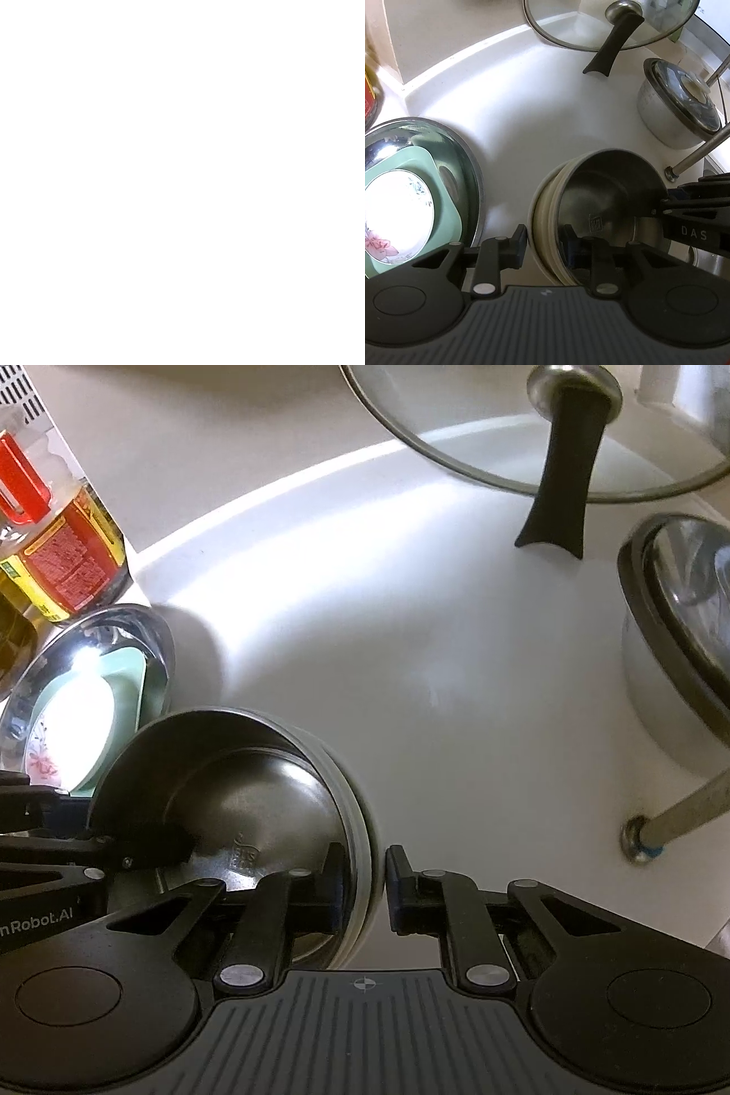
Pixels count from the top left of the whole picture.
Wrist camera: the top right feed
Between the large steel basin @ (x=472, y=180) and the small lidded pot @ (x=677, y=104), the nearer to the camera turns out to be the large steel basin.
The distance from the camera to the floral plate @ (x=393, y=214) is 0.181 metres.
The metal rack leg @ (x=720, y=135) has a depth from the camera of 0.204 metres.
